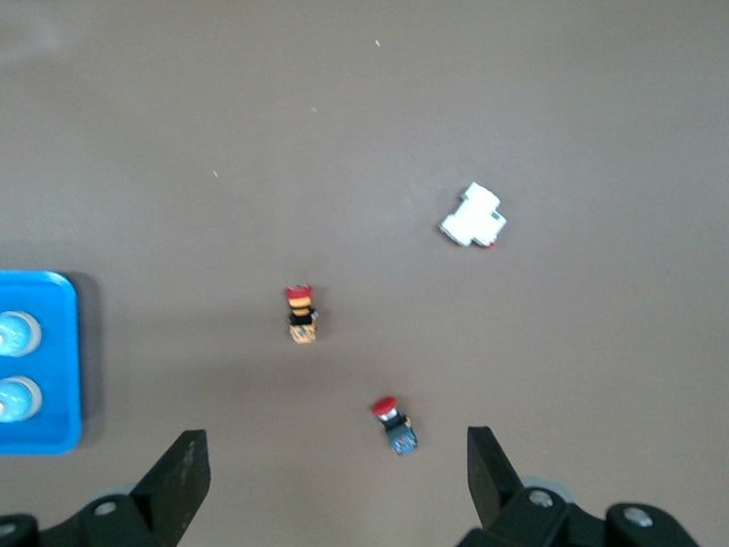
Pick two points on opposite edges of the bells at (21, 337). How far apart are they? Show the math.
Actual size ≈ 6.3 cm
Opposite edges: (21, 311), (21, 356)
Apparent size = 356 − 311 = 45 px
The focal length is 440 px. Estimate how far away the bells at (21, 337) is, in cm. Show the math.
Depth = focal length × actual size / apparent size = 440 × 6.3 / 45 = 61.6 cm
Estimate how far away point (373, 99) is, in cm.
62.1
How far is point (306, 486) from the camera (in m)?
0.664
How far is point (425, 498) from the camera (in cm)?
66.5
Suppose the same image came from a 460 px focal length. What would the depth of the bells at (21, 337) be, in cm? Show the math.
Depth = focal length × actual size / apparent size = 460 × 6.3 / 45 = 64.4 cm
